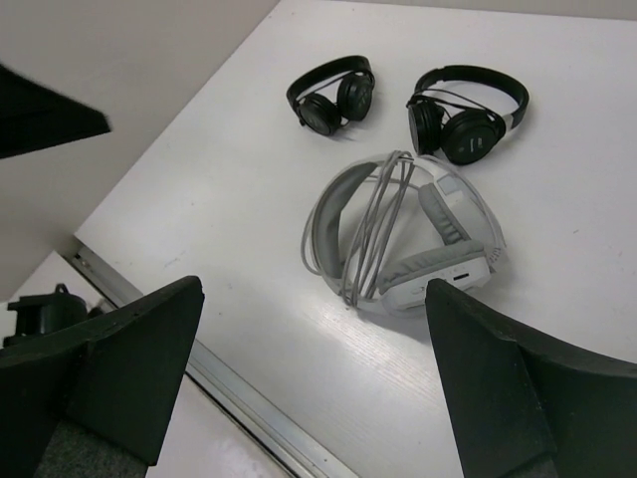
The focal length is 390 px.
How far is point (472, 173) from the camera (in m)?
0.511
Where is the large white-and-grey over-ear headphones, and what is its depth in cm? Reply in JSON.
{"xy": [392, 288], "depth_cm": 37.4}
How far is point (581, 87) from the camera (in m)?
0.520
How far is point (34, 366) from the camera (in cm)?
6.6
